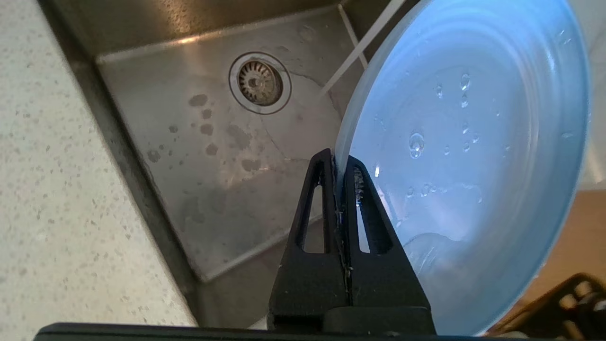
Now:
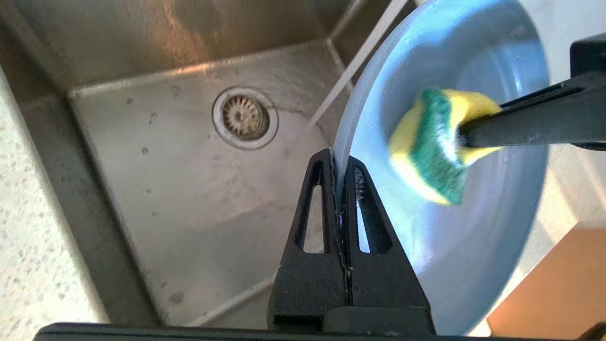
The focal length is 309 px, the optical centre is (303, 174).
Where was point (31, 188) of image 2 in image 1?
[95, 148]
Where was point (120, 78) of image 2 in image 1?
[142, 45]
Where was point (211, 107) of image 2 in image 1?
[227, 73]
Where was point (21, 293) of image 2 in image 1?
[98, 233]
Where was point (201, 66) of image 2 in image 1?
[217, 31]
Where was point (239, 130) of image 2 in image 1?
[254, 95]
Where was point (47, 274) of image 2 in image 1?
[115, 219]
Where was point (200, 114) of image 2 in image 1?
[218, 80]
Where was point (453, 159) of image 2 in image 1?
moved
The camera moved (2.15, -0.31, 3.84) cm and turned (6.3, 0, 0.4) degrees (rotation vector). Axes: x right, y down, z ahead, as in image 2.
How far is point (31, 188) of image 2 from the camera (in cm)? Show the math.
Match in image 1: (95, 148)
Lens distortion: small
With the camera's turn undone = (95, 148) rotated by (-6.3, 0, -0.4) degrees = (96, 183)
Parallax in x = 96 − 31 = 65 px
Pixels from centre = 96 − 303 = -207 px
Depth = (focal length × move right − pixels from centre × move ahead) / parallax = (309 × 2.15 − (-207) × 3.84) / 65 = (664.35 − (-794.88)) / 65 = 1459.23 / 65 = 22.4 cm
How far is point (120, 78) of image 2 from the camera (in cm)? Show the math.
Match in image 1: (142, 45)
Lens distortion: small
With the camera's turn undone = (142, 45) rotated by (-6.3, 0, -0.4) degrees = (147, 84)
Parallax in x = 147 − 120 = 27 px
Pixels from centre = 147 − 303 = -156 px
Depth = (focal length × move right − pixels from centre × move ahead) / parallax = (309 × 2.15 − (-156) × 3.84) / 27 = (664.35 − (-599.04)) / 27 = 1263.39 / 27 = 46.8 cm
